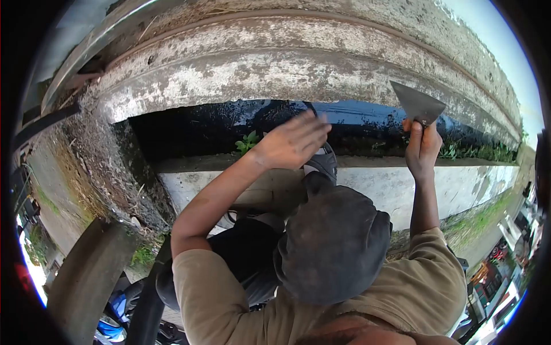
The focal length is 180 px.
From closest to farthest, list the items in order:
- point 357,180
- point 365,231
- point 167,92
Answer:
1. point 365,231
2. point 167,92
3. point 357,180

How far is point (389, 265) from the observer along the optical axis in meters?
0.22

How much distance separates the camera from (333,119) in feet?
2.95

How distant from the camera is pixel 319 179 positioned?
0.45 m

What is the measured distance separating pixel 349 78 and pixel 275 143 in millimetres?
181

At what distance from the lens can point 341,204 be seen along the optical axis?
0.19 m

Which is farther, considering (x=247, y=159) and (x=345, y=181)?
(x=345, y=181)

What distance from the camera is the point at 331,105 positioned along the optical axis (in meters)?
0.87

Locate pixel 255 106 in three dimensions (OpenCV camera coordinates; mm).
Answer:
(-135, -342, 859)

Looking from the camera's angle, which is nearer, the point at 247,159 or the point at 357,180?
the point at 247,159

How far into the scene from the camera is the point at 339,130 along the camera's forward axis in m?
0.91

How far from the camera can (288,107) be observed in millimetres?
854

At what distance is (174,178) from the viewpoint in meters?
0.58

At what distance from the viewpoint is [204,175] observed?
1.958ft

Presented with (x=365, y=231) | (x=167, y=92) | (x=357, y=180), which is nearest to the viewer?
(x=365, y=231)

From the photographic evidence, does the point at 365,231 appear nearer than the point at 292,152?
Yes

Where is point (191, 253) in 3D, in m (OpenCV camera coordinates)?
(-0.153, 0.136, 0.247)

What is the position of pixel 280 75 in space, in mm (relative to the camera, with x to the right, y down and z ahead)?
(-1, -163, 262)

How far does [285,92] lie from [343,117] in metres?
0.73

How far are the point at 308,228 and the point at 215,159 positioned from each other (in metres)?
0.57

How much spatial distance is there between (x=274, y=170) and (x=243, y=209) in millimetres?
173

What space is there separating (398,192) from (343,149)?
0.31 m

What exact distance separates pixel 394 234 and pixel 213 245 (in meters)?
0.88
